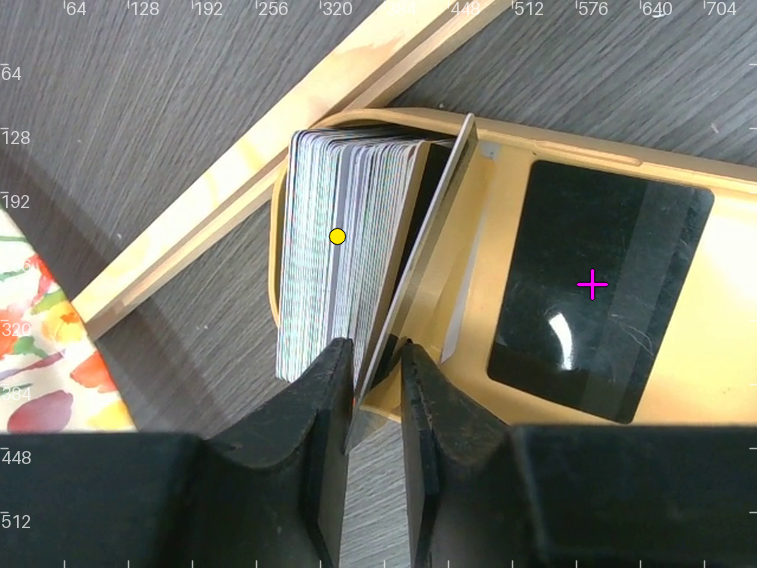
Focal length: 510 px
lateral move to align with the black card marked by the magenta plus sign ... Right: 7 cm
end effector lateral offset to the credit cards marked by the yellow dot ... Left: 1 cm
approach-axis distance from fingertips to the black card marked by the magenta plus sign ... 3 cm
